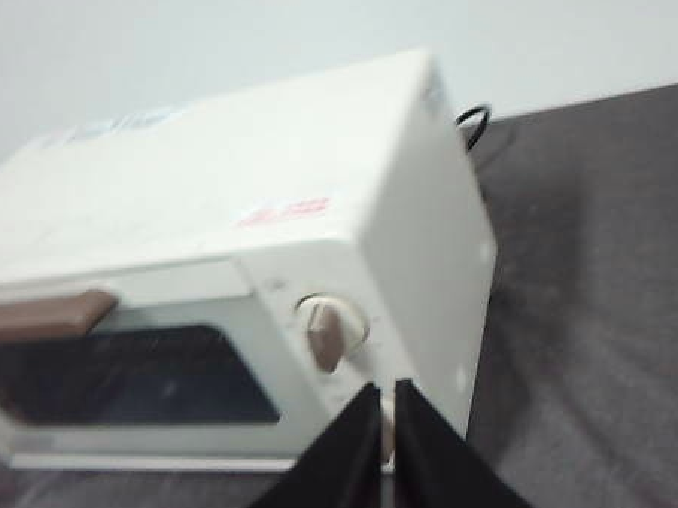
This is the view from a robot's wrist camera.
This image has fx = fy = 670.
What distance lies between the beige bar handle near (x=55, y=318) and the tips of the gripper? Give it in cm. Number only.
27.3
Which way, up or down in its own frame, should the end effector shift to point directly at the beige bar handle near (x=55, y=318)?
down
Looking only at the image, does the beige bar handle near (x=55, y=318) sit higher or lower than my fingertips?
higher
